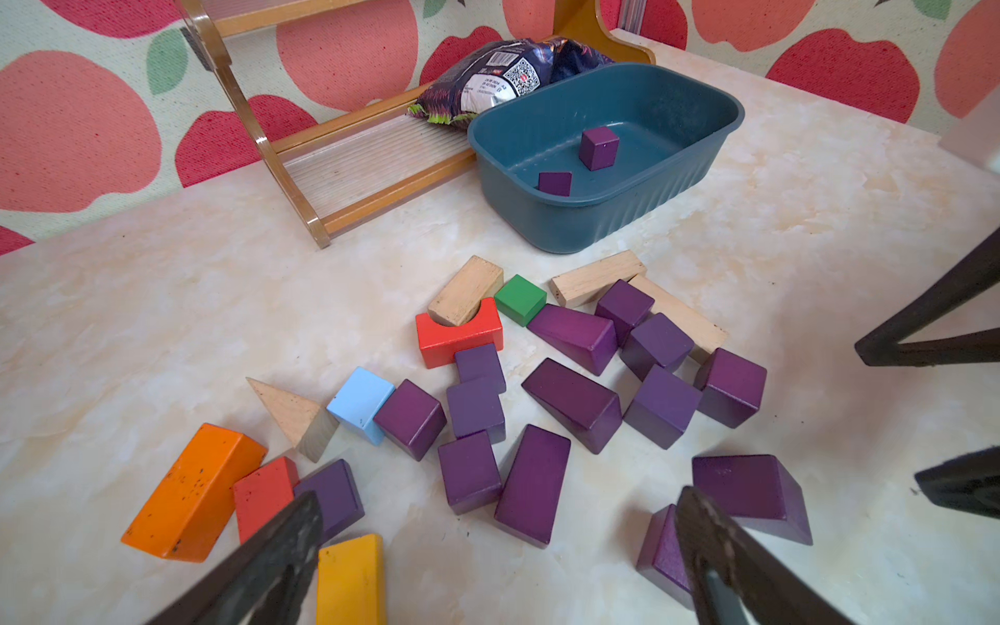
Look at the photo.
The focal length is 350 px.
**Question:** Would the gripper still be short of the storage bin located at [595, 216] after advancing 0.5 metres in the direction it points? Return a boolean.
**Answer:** false

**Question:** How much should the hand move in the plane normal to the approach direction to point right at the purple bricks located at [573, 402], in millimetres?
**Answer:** 50 right and 61 down

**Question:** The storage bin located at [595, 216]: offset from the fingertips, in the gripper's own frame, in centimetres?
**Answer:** 8.0 right, 2.2 up and 21.3 forward

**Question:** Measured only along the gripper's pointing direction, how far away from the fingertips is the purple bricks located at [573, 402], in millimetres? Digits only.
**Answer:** 106

